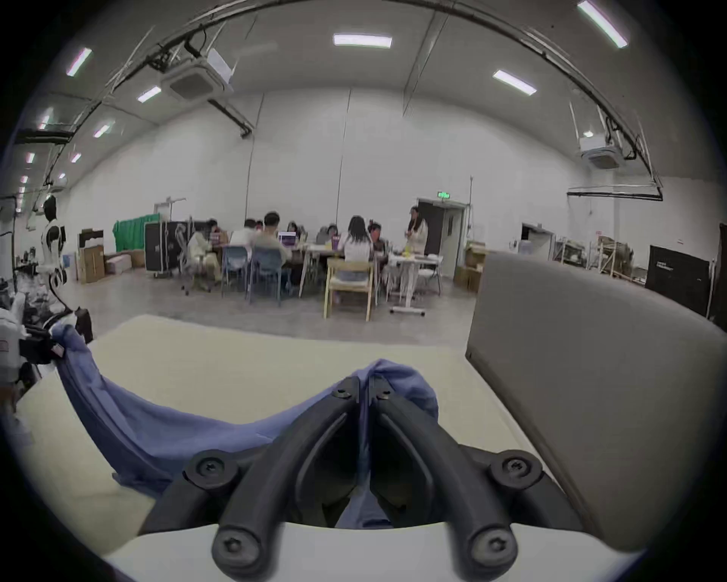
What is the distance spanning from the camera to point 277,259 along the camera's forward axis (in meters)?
2.666

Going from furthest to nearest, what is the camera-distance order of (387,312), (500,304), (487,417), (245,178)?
1. (245,178)
2. (387,312)
3. (500,304)
4. (487,417)

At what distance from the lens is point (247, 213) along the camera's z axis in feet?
16.909

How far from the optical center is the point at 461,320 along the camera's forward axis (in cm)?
281.7

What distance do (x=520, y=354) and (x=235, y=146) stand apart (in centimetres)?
730.1

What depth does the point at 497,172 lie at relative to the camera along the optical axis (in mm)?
5095

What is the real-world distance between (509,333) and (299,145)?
6.170 m

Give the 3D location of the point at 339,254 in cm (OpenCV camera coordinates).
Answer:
(-30.4, -45.9, 265.6)

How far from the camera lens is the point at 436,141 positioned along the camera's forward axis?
485.0cm

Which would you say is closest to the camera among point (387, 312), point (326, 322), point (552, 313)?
point (552, 313)

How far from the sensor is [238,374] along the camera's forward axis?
673mm

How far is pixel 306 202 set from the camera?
517.7 cm

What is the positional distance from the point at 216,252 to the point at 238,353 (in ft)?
11.600

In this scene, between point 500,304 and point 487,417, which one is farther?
point 500,304

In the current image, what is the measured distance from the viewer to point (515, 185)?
17.072ft

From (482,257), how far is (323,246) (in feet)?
13.800

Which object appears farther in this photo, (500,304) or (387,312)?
(387,312)

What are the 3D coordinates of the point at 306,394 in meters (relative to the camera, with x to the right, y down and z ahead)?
(-0.186, 0.335, 0.639)

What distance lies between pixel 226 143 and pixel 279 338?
682.8 centimetres

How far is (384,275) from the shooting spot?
12.793ft

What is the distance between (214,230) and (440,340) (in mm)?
4394

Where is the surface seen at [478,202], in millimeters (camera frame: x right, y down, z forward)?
(3311, -2561, 5346)
